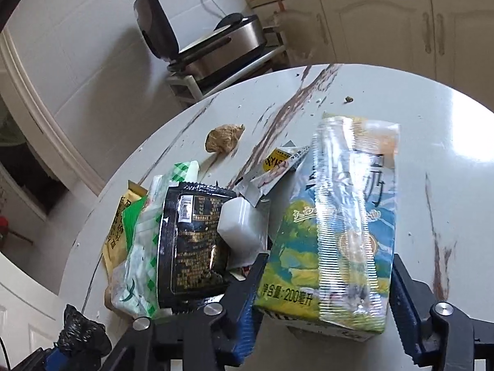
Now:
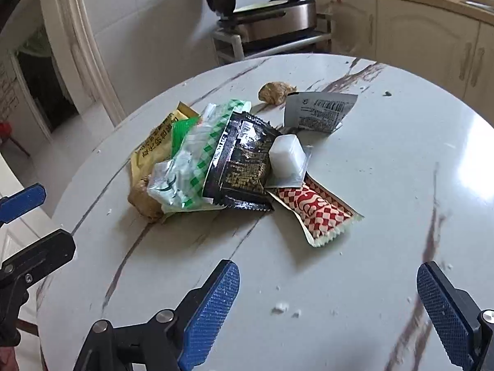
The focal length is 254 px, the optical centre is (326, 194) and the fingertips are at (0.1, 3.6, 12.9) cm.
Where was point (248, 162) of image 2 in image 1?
[196, 248]
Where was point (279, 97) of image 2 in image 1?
[227, 143]
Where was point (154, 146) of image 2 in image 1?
[119, 235]
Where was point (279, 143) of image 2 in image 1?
[225, 215]
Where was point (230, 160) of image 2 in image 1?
[176, 254]
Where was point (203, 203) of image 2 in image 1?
[163, 314]
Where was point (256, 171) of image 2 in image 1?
[206, 259]
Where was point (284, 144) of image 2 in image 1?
[231, 215]
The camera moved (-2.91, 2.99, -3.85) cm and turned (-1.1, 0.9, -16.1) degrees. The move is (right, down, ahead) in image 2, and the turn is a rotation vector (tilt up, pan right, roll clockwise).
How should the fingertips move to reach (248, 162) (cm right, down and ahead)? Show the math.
Same point in image 1: (196, 248)
Lens distortion: too large to triangulate
Depth by eye ≈ 17.7 cm
Right of the camera ≈ -5.6 cm
Down from the camera ≈ -2.4 cm
Offset = (right, down, depth) - fingertips = (-5.6, -2.4, 17.7) - (0.1, 3.6, 12.9) = (-5.7, -6.0, 4.8) cm
Between the fingers? no
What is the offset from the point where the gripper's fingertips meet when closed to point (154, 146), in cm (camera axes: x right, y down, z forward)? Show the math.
Same point in image 1: (119, 235)
Lens distortion: too large to triangulate
Depth by eye ≈ 23.0 cm
Right of the camera ≈ -18.9 cm
Down from the camera ≈ -5.3 cm
Offset = (right, down, depth) - fingertips = (-18.9, -5.3, 23.0) - (0.1, 3.6, 12.9) = (-19.0, -8.9, 10.1) cm
Between the fingers? no
